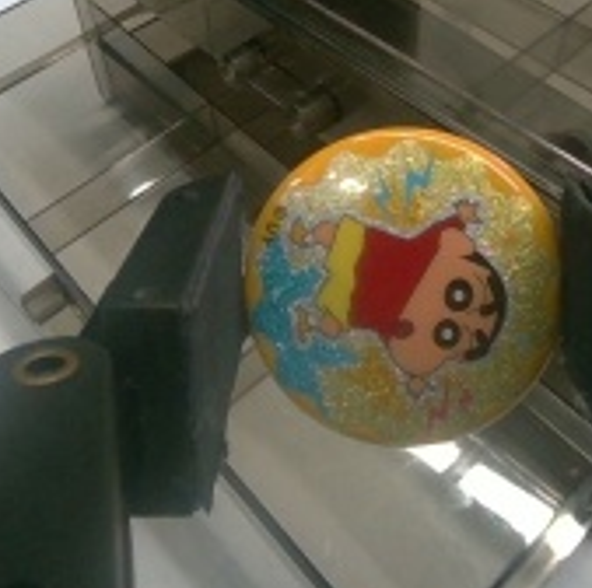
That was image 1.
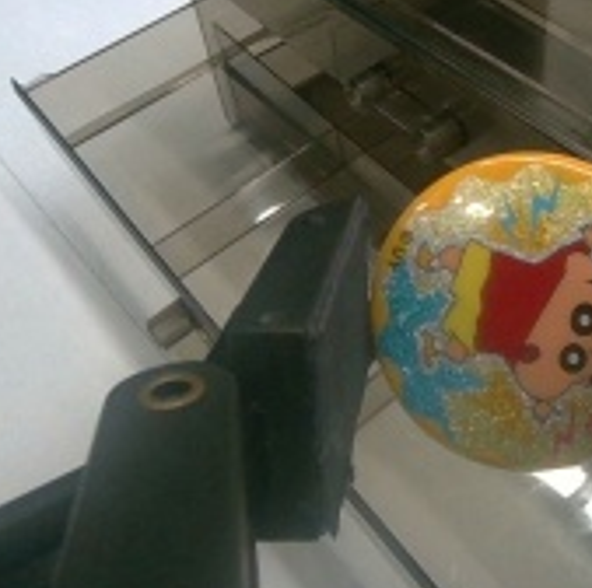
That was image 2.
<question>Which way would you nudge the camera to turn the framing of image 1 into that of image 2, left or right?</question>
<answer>Left</answer>
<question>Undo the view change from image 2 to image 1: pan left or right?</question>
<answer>Left</answer>
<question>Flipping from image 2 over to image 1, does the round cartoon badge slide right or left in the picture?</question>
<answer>Left</answer>
